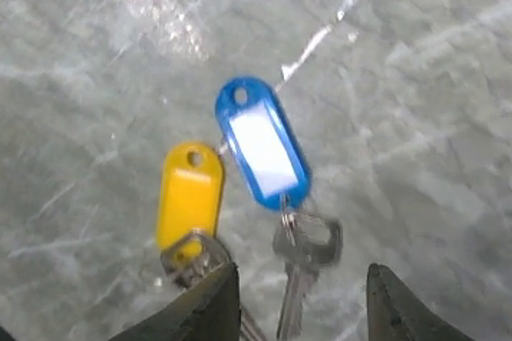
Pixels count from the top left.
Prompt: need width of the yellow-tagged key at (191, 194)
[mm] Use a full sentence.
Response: The yellow-tagged key at (191, 194) is roughly 23 mm across.

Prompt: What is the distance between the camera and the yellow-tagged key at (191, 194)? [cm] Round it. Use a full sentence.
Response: The z-distance from the camera to the yellow-tagged key at (191, 194) is 21 cm.

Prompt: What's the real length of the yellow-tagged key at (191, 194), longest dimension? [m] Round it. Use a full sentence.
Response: The longest side of the yellow-tagged key at (191, 194) is approximately 0.03 m.

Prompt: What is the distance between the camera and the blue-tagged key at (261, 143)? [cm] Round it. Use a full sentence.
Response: From where the picture was taken, the blue-tagged key at (261, 143) is about 20 cm away.

